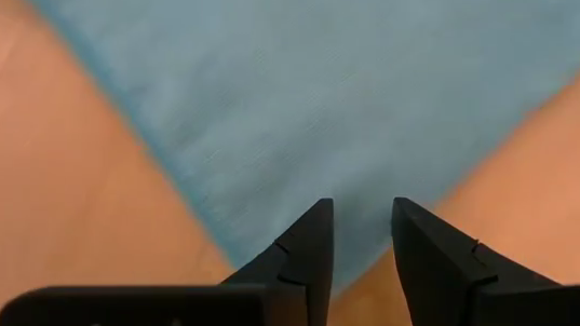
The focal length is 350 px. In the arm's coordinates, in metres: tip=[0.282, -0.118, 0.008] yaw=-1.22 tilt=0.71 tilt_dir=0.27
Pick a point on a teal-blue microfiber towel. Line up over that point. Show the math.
Teal-blue microfiber towel: at (313, 79)
Where the gripper would land: (353, 225)
Gap right in the picture ~ -0.014 m
Gap up in the picture ~ 0.056 m
Picture right, in the arm's axes = (cos(yaw), sin(yaw)) = (cos(-1.22), sin(-1.22)) = (0.344, -0.939)
Picture up, in the arm's axes = (-sin(yaw), cos(yaw)) = (0.939, 0.344)
Move = gap right * picture right + gap up * picture up = -0.014 * (0.344, -0.939) + 0.056 * (0.939, 0.344) = (0.048, 0.032) m
New position = tip + move = (0.282, -0.118) + (0.048, 0.032) = (0.330, -0.086) m
Distance to move = sqrt(0.048**2 + 0.032**2) = 0.058 m
Lined up to begin with (within 0.02 m)? 0.058 >= 0.02, so no
